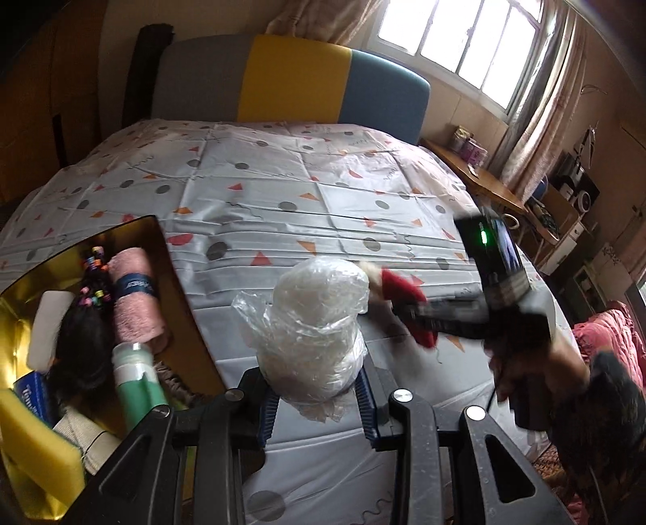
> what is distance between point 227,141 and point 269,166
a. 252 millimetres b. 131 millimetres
b
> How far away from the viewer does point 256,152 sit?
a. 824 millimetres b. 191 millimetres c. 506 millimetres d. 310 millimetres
c
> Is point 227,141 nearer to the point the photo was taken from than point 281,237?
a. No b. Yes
a
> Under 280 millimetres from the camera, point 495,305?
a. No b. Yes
b
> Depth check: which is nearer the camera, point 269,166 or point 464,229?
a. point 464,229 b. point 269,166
a
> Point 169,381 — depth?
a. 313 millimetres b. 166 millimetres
b
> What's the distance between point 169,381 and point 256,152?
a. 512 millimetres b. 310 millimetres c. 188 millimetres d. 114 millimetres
a
